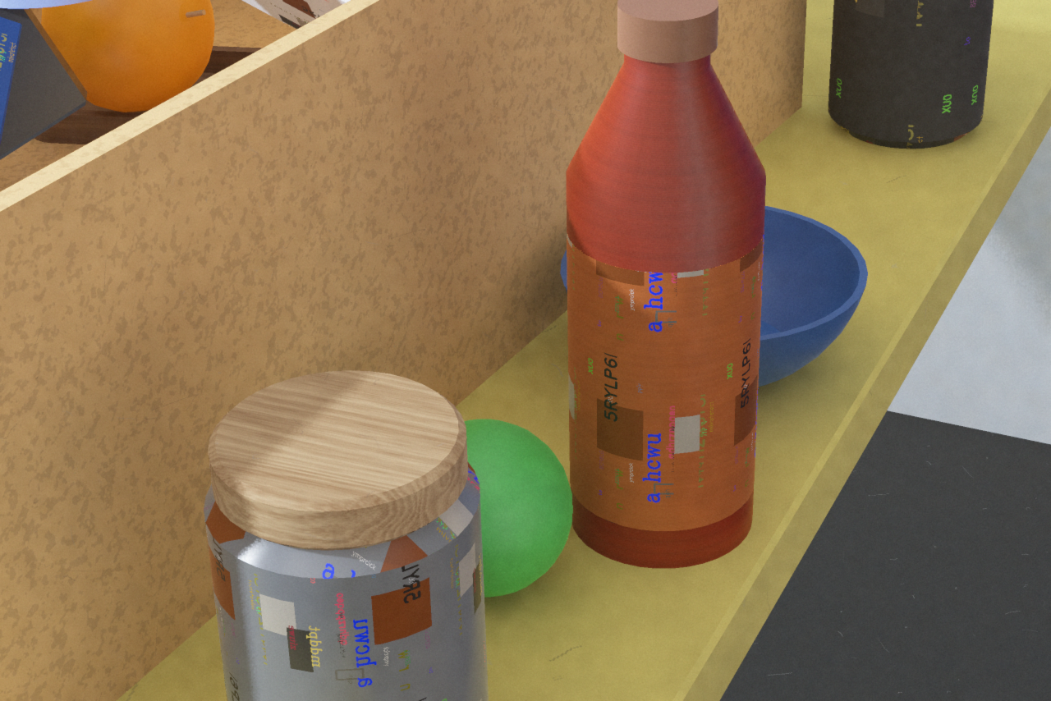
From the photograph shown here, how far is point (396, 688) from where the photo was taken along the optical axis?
523 millimetres

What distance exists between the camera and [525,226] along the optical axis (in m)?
0.773

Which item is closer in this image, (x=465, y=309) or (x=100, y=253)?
(x=100, y=253)

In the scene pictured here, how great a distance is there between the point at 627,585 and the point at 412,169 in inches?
6.24

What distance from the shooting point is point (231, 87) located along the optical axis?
593 mm

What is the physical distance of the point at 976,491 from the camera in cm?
225.0

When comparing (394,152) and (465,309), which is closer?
(394,152)

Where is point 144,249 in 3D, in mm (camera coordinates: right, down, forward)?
(-108, -29, 576)

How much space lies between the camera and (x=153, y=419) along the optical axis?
0.598 metres

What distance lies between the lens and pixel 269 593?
50.9cm

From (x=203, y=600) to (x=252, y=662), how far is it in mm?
121

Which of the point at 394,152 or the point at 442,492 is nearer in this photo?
the point at 442,492

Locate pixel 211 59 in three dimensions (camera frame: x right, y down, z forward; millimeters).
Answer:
(-159, -148, 1032)

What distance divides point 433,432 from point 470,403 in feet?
0.781

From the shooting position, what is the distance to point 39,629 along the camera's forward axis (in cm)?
57.5

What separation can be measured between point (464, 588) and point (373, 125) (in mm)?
195

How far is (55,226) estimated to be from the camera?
0.540 m

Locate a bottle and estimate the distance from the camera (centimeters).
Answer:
(664,300), 61.8 centimeters
